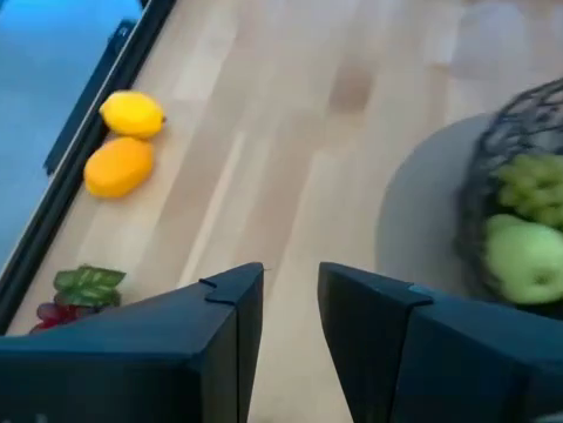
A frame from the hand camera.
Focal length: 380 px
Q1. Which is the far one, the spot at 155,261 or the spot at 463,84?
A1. the spot at 463,84

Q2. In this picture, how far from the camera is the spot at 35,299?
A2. 36.9 cm

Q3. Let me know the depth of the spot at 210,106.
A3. 46.7 cm

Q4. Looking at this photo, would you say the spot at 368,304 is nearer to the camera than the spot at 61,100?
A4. yes

